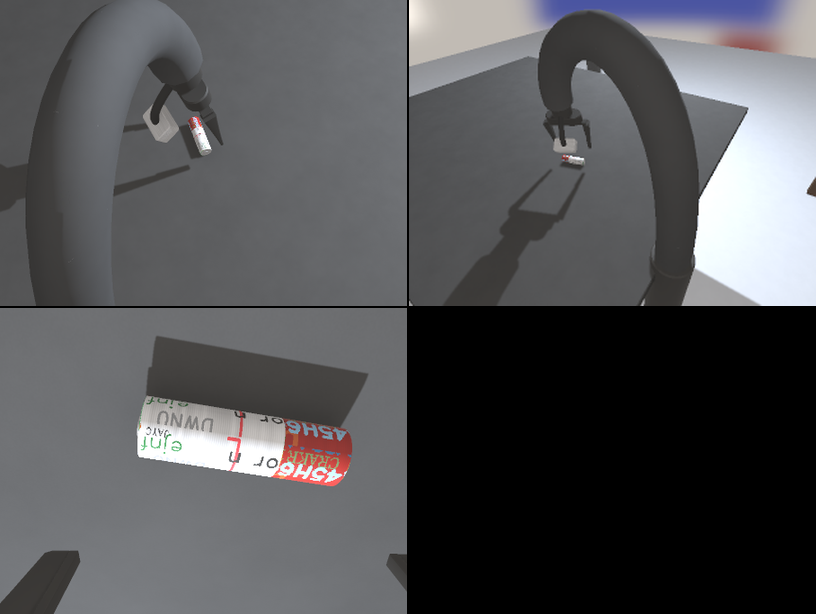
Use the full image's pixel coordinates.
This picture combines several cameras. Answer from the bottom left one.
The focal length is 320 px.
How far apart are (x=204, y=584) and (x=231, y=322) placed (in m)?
0.143

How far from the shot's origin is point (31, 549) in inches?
6.71

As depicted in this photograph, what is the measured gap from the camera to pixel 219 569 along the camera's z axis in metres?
0.176

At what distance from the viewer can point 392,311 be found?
0.324 ft

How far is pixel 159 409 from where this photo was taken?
103 millimetres

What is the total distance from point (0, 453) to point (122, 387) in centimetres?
6.3

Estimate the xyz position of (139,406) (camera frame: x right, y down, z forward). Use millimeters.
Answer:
(-24, -20, 119)

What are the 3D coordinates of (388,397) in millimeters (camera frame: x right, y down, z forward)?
(64, -22, 114)

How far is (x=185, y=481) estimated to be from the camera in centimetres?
13.9

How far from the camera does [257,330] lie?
103mm

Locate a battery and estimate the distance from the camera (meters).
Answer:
[242,442], 0.104 meters

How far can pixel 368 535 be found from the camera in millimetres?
156

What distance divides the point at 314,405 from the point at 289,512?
5.4 centimetres

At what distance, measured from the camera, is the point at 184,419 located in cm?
10.3
